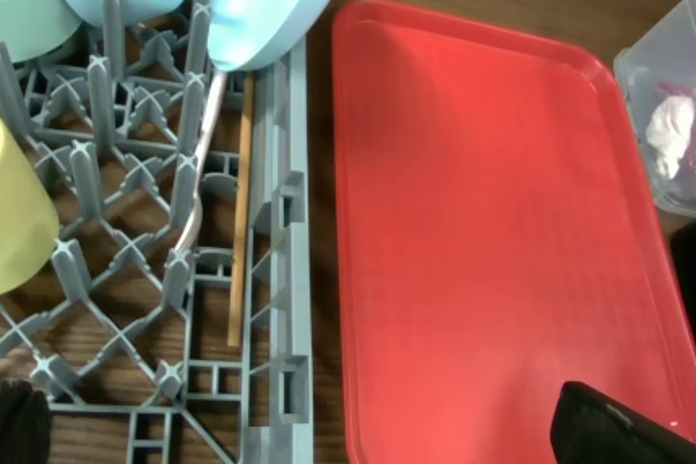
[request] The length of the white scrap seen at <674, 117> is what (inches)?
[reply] about 2.9 in
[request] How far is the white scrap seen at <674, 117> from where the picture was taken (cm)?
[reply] about 48.7 cm
